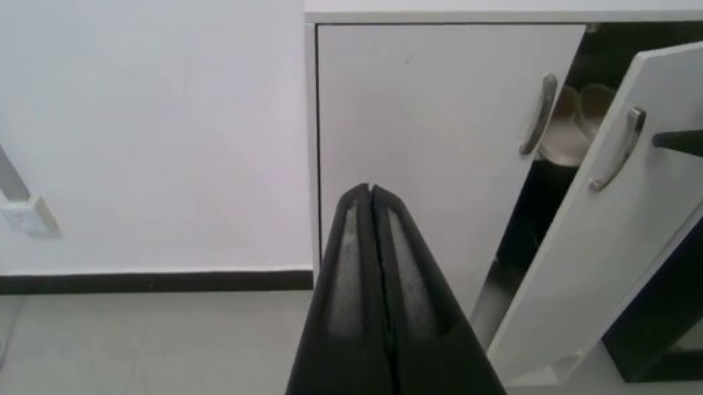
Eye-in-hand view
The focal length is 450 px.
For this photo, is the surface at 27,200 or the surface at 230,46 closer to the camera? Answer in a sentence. Of the surface at 230,46 and the surface at 27,200, the one nearer the lens is the surface at 230,46.
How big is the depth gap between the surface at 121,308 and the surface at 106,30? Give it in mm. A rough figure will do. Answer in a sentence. Along the viewing axis, the surface at 121,308 lies beyond the surface at 106,30 by 363 mm.
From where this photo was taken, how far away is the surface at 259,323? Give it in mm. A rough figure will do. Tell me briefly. The surface at 259,323 sits 985 mm from the camera.
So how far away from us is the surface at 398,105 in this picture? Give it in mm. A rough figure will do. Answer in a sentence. From where the picture was taken, the surface at 398,105 is about 424 mm away.
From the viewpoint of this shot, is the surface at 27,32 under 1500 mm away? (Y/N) Y
